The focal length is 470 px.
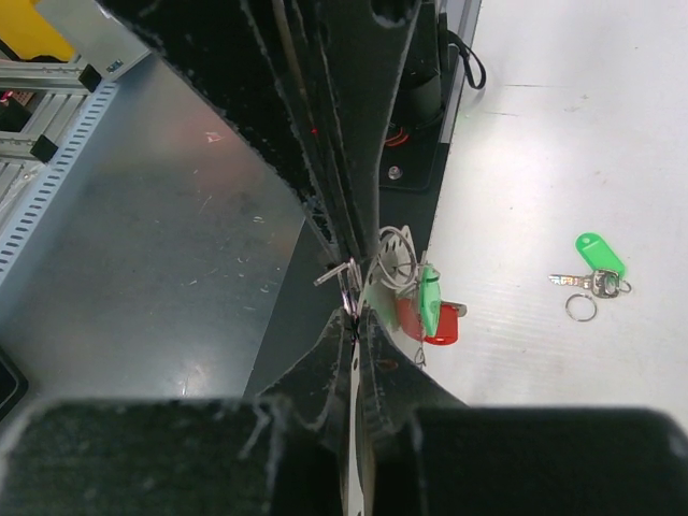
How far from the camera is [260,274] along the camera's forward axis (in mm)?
457

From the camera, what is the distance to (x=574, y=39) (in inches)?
19.48

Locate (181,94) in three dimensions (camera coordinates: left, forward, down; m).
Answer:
(0.211, 0.609, -0.212)

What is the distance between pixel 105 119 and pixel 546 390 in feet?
2.021

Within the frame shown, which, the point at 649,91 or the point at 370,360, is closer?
the point at 370,360

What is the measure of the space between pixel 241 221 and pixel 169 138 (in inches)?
6.88

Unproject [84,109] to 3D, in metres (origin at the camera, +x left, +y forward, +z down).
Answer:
(0.355, 0.646, -0.204)

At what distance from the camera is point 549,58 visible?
1.612ft

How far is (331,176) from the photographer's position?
96 millimetres

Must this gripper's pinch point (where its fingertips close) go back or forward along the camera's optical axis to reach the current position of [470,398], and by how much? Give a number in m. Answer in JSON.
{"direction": "forward", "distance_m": 0.210}

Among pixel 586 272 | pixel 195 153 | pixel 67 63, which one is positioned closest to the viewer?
pixel 586 272

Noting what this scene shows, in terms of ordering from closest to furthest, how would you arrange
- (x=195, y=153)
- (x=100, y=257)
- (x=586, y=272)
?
1. (x=586, y=272)
2. (x=100, y=257)
3. (x=195, y=153)

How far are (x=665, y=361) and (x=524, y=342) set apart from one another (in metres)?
0.102

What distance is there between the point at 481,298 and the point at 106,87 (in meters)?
0.586

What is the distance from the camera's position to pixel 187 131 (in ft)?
1.884

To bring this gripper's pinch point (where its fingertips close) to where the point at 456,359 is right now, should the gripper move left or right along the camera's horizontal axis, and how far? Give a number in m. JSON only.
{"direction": "right", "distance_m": 0.088}

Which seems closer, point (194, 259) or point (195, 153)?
point (194, 259)

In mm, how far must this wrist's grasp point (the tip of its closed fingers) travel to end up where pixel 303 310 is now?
283

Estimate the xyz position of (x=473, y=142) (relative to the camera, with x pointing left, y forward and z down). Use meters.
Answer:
(-0.132, 0.466, -0.117)

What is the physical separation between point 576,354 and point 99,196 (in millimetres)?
537

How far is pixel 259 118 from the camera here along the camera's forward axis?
0.081 metres

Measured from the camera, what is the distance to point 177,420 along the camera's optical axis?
33mm

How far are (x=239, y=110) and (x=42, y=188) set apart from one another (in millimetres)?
632

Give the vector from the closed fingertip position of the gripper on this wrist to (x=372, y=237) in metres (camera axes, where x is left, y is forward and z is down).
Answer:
(-0.003, -0.029, -0.025)

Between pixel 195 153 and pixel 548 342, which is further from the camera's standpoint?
pixel 195 153

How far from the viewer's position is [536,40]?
508 millimetres

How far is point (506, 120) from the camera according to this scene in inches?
18.46
